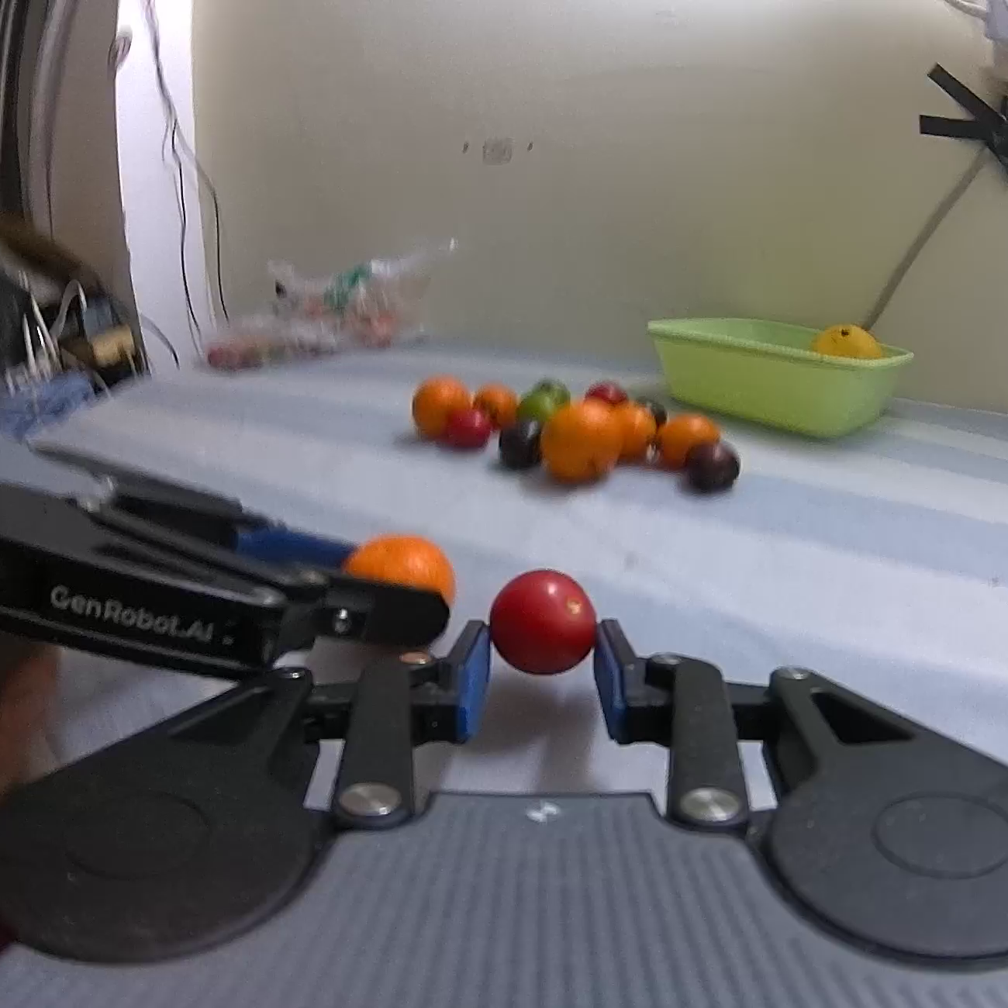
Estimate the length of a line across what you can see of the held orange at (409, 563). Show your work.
Physical span ≈ 3.3 cm
Edge pixels: (357, 547), (454, 577)
Span in the image = sqrt((454 - 357)^2 + (577 - 547)^2) = 102 px
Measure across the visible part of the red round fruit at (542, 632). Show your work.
Physical span ≈ 2.6 cm
Edge pixels: (542, 570), (542, 675)
Span in the image = 675 - 570 = 105 px
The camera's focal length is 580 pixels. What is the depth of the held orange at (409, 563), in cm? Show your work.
Distance from the camera = focal length * physical span / span in the image = 580 * 3.3 / 102 = 18.8 cm
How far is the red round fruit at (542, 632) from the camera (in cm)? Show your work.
Distance from the camera = focal length * physical span / span in the image = 580 * 2.6 / 105 = 14.4 cm
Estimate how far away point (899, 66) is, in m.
0.32
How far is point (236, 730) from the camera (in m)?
0.07
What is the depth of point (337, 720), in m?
0.09
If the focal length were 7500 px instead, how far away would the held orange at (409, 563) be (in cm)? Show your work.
Distance from the camera = focal length * physical span / span in the image = 7500 * 3.3 / 102 = 242.6 cm
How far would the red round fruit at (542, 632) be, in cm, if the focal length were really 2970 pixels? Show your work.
Distance from the camera = focal length * physical span / span in the image = 2970 * 2.6 / 105 = 73.5 cm
